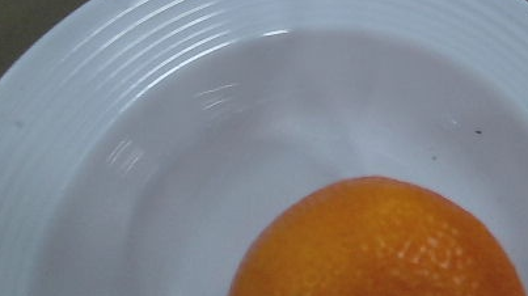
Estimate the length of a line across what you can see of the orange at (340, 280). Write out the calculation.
Actual size ~ 7.1 cm
Endpoints: (235, 280), (519, 280)
Size in pixels = 519 - 235 = 284 px
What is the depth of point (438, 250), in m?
0.14
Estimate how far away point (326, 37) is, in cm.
18.8
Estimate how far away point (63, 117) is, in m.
0.16
